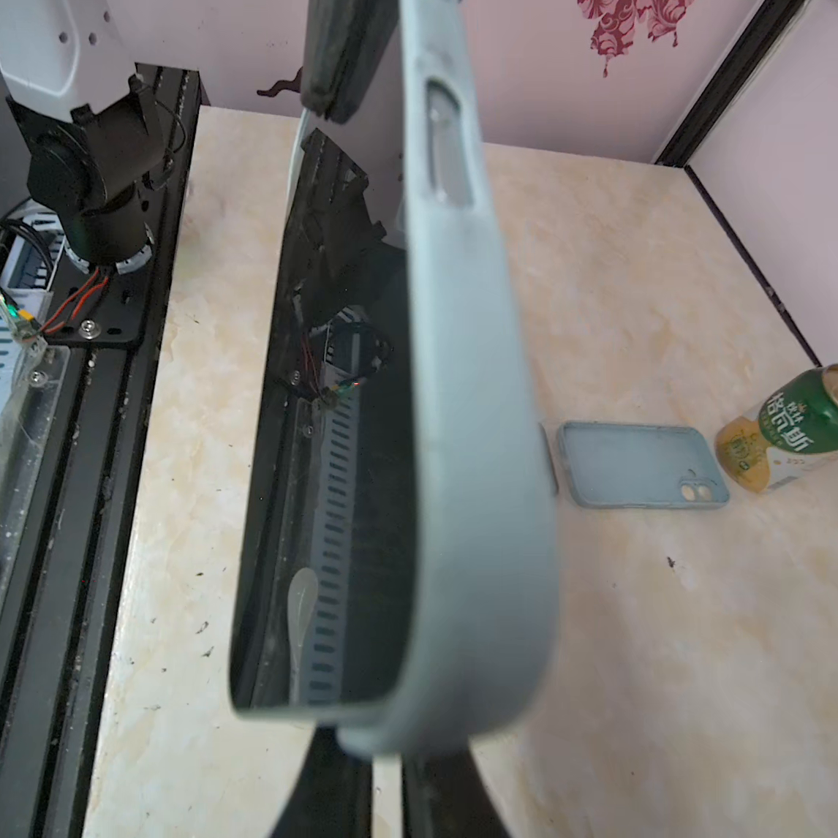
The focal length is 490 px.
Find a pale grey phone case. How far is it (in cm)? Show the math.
Position in the image: (633, 464)
Edge pixels: (642, 506), (643, 424)
Apparent size = √((643 - 642)² + (506 - 424)²) = 82 px
Real size ≈ 7.6 cm
Distance from the camera = focal length × real size / apparent size = 490 × 7.6 / 82 = 45.4 cm
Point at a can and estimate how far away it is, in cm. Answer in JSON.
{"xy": [828, 412], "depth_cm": 37.2}
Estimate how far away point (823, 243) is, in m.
0.601
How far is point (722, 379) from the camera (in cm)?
52.5
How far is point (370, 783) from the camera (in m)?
0.064
